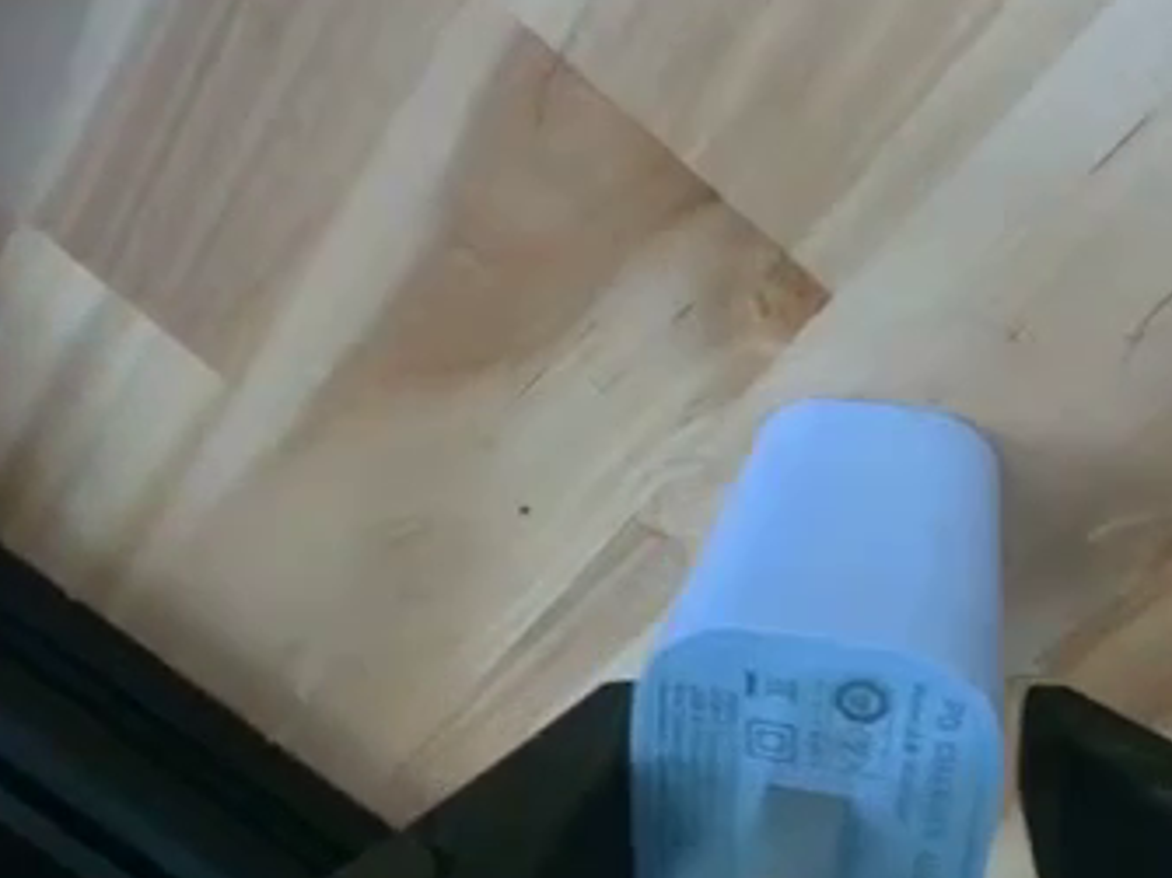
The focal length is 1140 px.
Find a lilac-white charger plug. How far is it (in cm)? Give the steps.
Location: (827, 652)
Opposite edges: (631, 746), (998, 746)
Span in pixels = 998 − 631 = 367 px
True span ≈ 2.7 cm
Distance from the camera = focal length × true span / span in pixels = 1140 × 2.7 / 367 = 8.4 cm
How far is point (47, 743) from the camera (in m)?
0.143
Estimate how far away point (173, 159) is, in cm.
11.7
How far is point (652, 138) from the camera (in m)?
0.106
